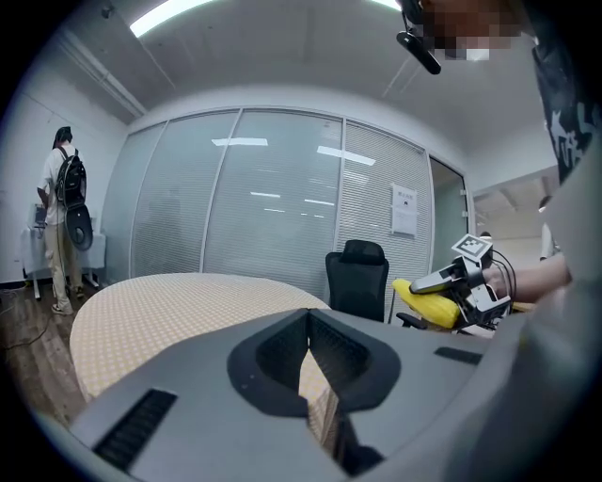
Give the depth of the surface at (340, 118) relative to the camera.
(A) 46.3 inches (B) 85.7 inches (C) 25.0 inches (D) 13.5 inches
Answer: A
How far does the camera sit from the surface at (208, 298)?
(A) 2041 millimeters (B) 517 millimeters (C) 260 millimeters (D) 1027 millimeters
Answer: B
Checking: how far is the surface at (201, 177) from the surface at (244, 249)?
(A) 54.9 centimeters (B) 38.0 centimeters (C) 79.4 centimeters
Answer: C
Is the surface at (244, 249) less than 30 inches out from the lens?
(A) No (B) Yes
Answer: A
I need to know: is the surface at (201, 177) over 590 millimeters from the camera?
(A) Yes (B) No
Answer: A
